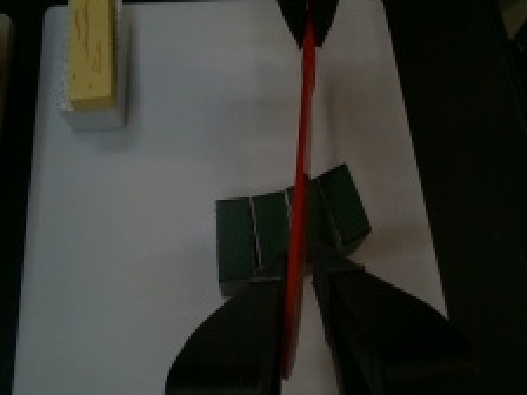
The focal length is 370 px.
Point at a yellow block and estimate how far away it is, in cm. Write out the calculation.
Pixel: (92, 67)
Edge pixels: (69, 43), (114, 43)
Size in pixels = 114 − 69 = 45 px
Real size ≈ 3.0 cm
Depth = focal length × real size ÷ size in pixels = 370 × 3.0 ÷ 45 = 24.7 cm
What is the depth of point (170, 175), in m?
0.27
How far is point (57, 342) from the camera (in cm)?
23.7
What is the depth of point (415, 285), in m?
0.27
